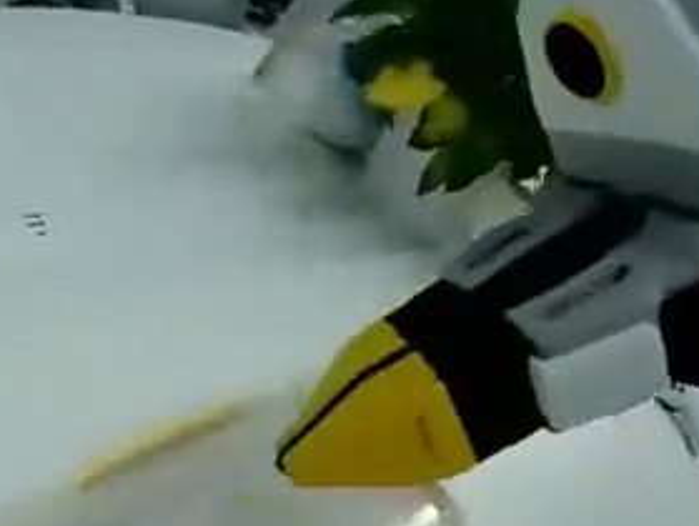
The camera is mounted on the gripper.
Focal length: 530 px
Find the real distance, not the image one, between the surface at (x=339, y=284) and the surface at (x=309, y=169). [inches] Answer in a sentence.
The distance of the surface at (x=339, y=284) from the surface at (x=309, y=169) is about 7.7 in.

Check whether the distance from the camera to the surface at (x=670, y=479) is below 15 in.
No

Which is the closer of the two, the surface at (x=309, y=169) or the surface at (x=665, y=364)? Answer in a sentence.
Measured from the camera, the closer of the surface at (x=309, y=169) and the surface at (x=665, y=364) is the surface at (x=665, y=364).

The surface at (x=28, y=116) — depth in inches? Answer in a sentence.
The estimated depth of the surface at (x=28, y=116) from the camera is 15.6 in.

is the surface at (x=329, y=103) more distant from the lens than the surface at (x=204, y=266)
Yes

